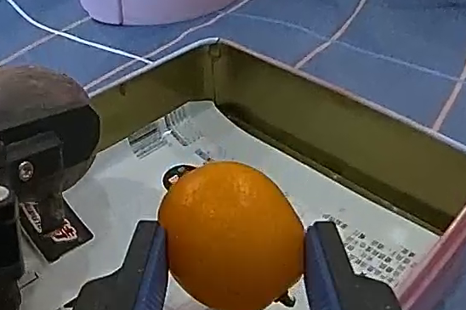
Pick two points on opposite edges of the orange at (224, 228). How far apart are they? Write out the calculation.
Physical size ≈ 3.7 cm
Opposite edges: (187, 173), (273, 300)
Size in pixels = √((273 - 187)² + (300 - 173)²) = 153 px
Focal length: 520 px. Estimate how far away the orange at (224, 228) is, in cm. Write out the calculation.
Depth = focal length × physical size / size in pixels = 520 × 3.7 / 153 = 12.6 cm
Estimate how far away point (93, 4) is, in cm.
38.3
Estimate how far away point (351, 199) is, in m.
0.217
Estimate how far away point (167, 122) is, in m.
0.255
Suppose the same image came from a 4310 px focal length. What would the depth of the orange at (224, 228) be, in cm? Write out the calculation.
Depth = focal length × physical size / size in pixels = 4310 × 3.7 / 153 = 104.2 cm
